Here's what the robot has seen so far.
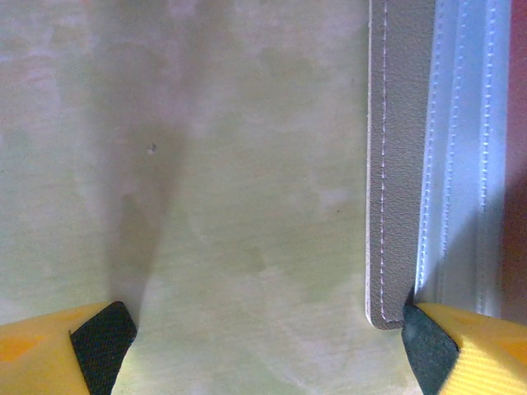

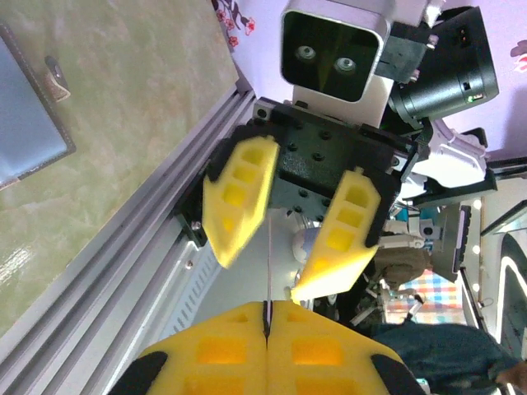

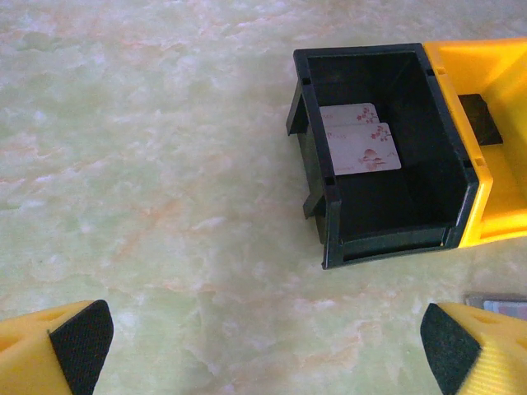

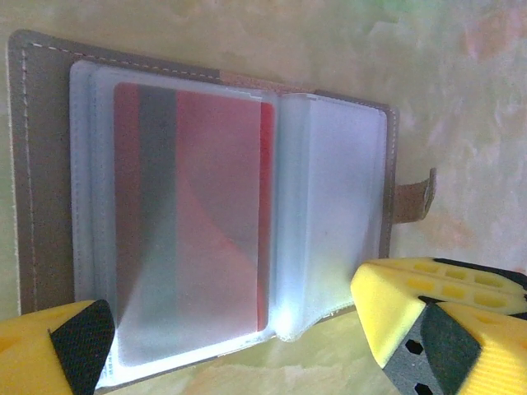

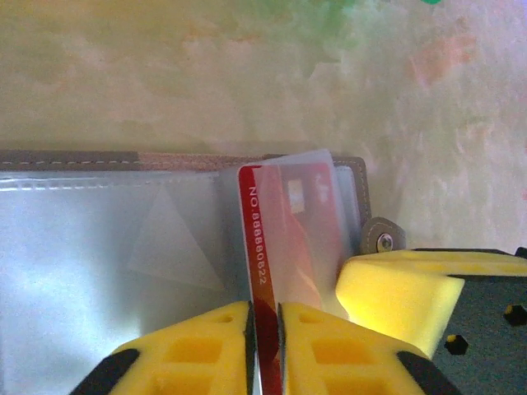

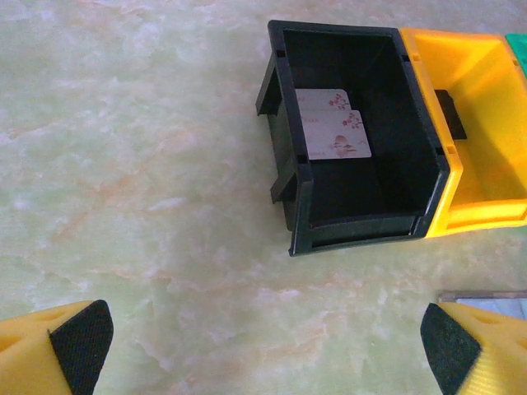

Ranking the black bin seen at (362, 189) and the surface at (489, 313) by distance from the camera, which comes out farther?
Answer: black bin seen at (362, 189)
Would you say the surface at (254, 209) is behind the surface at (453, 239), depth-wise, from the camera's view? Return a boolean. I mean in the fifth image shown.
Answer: false
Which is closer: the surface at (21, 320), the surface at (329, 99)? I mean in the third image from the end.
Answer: surface at (21, 320)
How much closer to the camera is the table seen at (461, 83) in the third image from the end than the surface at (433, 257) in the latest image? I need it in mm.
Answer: 87
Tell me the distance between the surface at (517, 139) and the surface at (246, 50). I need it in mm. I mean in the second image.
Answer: 590
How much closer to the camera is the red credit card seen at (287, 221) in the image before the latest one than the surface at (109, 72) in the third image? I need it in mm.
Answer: 243
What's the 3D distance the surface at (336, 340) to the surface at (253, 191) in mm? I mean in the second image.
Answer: 95
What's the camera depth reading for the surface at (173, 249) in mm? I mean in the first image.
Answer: 89
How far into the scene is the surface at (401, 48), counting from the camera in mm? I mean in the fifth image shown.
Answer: 194
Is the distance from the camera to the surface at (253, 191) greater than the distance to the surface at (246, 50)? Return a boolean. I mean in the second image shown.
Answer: false
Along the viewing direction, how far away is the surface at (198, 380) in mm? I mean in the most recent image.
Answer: 228
